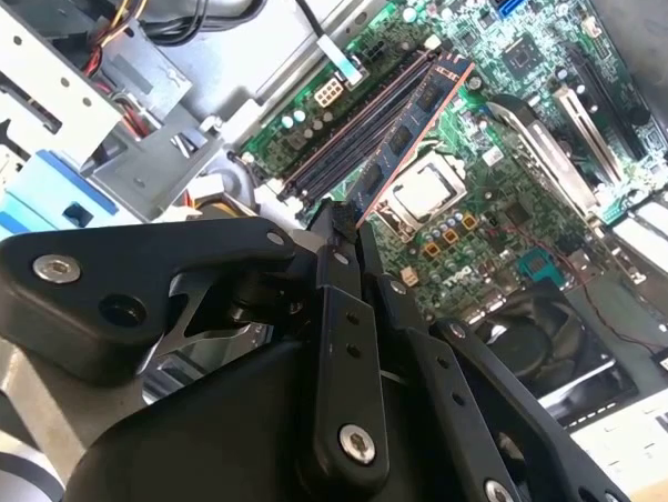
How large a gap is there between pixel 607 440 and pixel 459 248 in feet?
0.561

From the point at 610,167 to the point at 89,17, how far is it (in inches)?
14.49

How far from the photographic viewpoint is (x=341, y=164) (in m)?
0.330

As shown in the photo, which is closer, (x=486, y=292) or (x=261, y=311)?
(x=261, y=311)

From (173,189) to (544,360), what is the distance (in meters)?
0.247

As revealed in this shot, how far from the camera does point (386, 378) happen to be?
0.092 m

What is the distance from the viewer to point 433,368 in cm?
8.8

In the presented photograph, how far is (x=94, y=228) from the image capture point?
3.16 inches

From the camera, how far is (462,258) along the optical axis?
376 mm

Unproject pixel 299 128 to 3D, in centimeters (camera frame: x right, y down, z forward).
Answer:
(-2.6, -9.0, 32.2)

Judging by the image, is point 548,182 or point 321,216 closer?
point 321,216

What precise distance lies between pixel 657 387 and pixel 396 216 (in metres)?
0.199

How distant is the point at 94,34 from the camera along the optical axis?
0.252 m

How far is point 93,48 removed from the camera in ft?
0.813

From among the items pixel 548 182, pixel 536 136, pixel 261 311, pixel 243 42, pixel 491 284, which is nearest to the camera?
pixel 261 311

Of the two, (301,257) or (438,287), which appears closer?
(301,257)

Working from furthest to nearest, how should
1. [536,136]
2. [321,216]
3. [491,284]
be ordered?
1. [491,284]
2. [536,136]
3. [321,216]

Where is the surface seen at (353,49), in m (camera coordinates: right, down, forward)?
(0.013, -0.138, 0.300)

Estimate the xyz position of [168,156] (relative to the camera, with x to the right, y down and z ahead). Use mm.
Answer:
(-99, -57, 261)

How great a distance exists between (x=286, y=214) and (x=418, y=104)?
0.232 metres

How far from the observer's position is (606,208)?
0.354 meters

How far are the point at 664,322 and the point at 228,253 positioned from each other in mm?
293

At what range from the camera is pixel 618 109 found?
31.2cm
